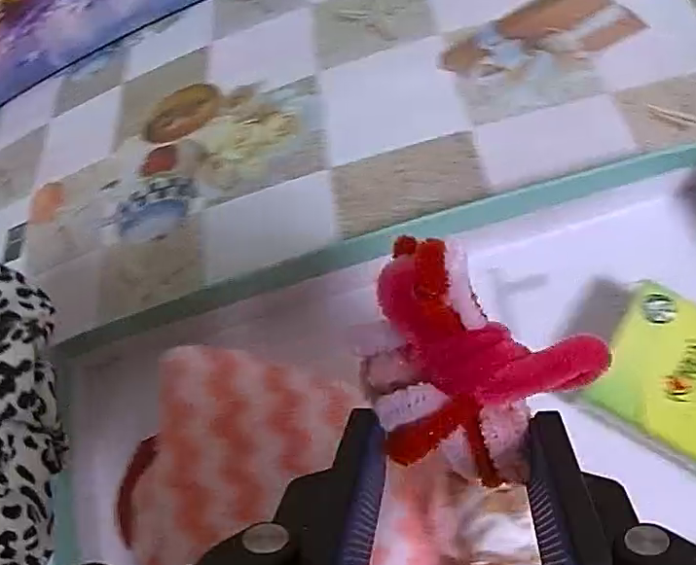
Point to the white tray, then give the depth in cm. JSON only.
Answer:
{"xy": [668, 245], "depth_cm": 20.5}

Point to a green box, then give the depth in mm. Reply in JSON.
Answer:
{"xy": [691, 382], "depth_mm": 161}

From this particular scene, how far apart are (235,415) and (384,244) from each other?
0.275ft

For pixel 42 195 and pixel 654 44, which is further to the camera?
pixel 42 195

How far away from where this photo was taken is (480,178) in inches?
9.68

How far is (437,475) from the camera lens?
0.178 m

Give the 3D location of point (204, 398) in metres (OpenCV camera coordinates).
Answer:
(-0.044, 0.035, 0.178)

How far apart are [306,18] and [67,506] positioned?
281 mm

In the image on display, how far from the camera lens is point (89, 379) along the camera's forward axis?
262mm

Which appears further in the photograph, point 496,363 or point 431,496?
point 431,496

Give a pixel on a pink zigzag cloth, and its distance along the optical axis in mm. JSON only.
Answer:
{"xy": [243, 411], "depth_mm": 178}

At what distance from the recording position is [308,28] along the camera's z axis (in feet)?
1.046

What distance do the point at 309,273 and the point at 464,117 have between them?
0.338 ft

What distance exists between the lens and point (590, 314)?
0.205m

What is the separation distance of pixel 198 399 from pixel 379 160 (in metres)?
0.140

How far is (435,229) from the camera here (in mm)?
215

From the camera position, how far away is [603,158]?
0.757 ft

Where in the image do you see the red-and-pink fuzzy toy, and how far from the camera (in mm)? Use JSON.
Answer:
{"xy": [467, 363], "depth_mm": 111}

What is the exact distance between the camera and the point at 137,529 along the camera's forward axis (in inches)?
7.48

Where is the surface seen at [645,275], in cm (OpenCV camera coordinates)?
(11.1, -0.2, 20.3)

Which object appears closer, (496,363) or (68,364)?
(496,363)
